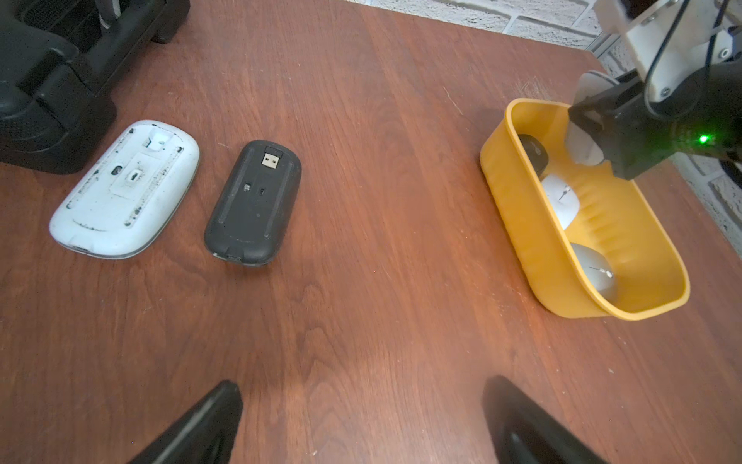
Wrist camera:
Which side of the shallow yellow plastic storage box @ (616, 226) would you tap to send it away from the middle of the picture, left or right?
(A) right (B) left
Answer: B
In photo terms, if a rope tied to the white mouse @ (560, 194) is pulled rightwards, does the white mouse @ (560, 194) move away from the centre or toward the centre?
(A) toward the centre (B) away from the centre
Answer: B
